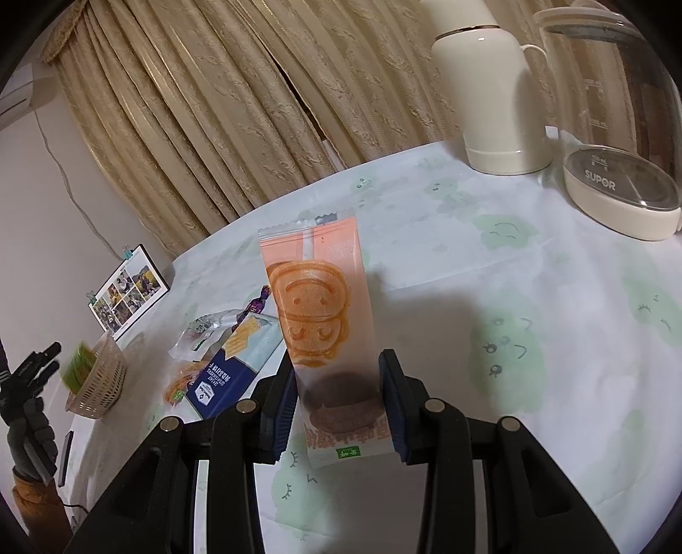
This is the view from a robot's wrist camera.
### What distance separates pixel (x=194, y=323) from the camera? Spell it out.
twenty-seven centimetres

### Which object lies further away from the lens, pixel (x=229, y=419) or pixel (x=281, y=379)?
pixel (x=281, y=379)

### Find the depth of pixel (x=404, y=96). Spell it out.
sixty-three centimetres

